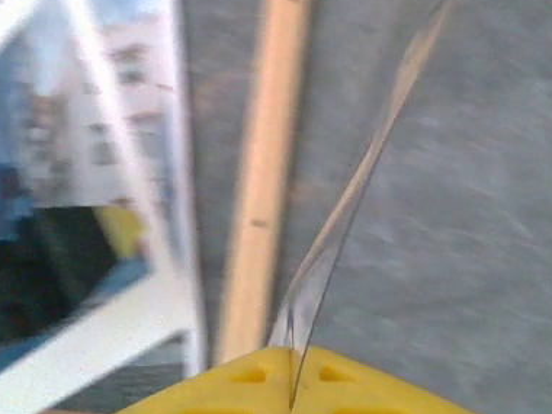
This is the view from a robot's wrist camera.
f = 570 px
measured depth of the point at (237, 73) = 0.41 m
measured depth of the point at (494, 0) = 0.31 m
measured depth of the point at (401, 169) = 0.34 m
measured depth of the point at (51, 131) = 0.53 m
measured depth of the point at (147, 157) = 0.46 m
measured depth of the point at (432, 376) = 0.33 m
